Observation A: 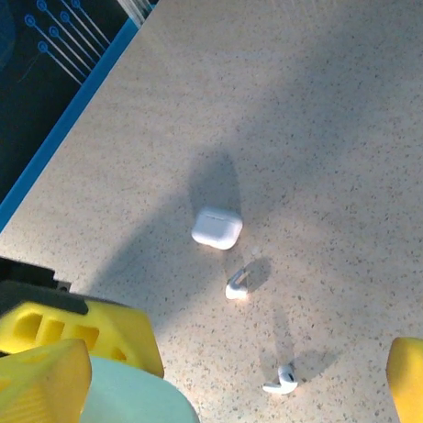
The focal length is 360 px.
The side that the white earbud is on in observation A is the right.
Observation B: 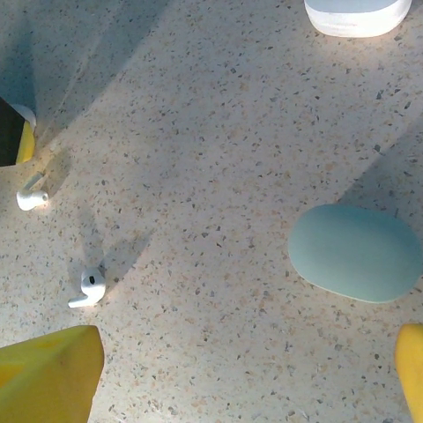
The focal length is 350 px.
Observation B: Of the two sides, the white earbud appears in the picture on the left.
